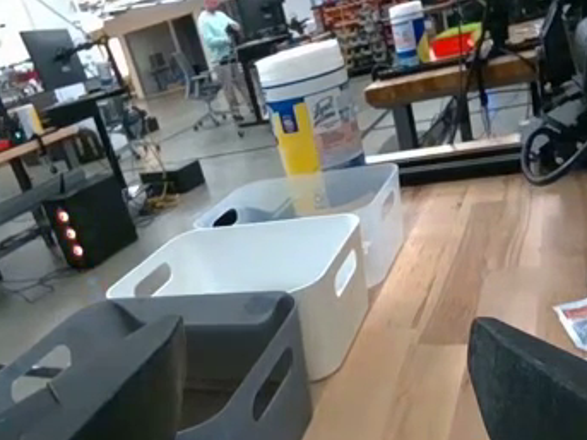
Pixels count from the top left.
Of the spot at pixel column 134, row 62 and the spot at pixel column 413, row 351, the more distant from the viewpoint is the spot at pixel column 134, row 62.
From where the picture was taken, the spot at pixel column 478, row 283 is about 483 mm away.
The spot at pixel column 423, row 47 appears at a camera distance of 1978 mm.
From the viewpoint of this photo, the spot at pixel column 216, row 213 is 619 mm away.
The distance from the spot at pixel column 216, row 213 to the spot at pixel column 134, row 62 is 5501 mm.
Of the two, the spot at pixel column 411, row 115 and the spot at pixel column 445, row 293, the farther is the spot at pixel column 411, row 115.
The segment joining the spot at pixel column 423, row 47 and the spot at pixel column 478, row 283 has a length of 1659 mm.
